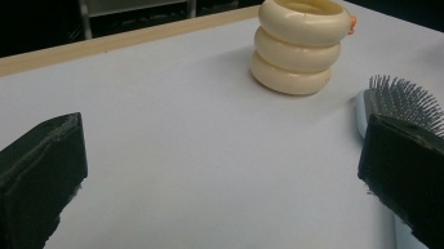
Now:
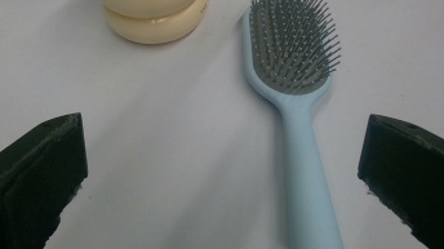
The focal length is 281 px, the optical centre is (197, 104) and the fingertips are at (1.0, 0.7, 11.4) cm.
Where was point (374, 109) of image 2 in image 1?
out of view
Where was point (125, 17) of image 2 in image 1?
[272, 65]
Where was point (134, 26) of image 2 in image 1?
[275, 74]
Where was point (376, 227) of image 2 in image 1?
out of view
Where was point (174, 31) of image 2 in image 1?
[302, 87]
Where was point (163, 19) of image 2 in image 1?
[297, 75]
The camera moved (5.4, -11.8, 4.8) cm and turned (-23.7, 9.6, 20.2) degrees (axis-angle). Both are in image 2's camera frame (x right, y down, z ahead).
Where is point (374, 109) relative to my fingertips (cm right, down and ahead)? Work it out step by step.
Same point in image 1: out of view, so can't triangulate
Depth ~ 22.9 cm
Right of the camera ~ 14.6 cm
Down from the camera ~ 0.4 cm
From the fingertips = (right, down, depth) - fingertips = (14.6, 0.4, 22.9) - (1.0, 0.7, 11.4) = (13.6, -0.3, 11.5) cm
If I closed now, would that point be between the fingertips? no
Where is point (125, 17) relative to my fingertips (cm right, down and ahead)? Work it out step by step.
Same point in image 1: (272, 65)
Lens distortion: small
Corrected for the turn = (272, 65) rotated by (23.7, -9.6, -20.2) degrees = (189, -84)
Disparity in y = -84 - 17 = -101 px
Pixels from centre = -84 - 104 = -188 px
Depth = (focal length * move down - pixels from centre * move ahead) / disparity = (281 * (-11.8) - (-188) * 4.8) / (-101) = (-3315.8 - (-902.4)) / (-101) = -2413.4 / (-101) = 23.9 cm
Right of the camera = (x - centre x) * depth / focal length = (125 - 197) * 23.9 / 281 = -6.1 cm
Down from the camera = (y - centre y) * depth / focal length = (17 - 104) * 23.9 / 281 = -7.4 cm
From the fingertips = (right, down, depth) - fingertips = (-6.1, -7.4, 23.9) - (1.0, 0.7, 11.4) = (-7.1, -8.1, 12.5) cm
If I closed now, would that point be between the fingertips? no
